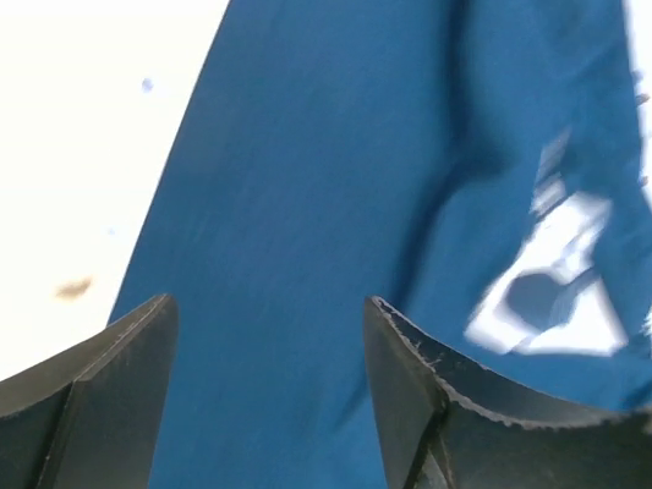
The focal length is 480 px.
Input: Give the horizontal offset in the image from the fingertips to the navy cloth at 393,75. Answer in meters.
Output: Looks like 0.068 meters right.
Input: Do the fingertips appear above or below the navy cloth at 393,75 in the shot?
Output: In the shot, the fingertips are below the navy cloth at 393,75.
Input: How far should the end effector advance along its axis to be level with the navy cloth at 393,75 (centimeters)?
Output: 17.3 centimeters along the approach axis.
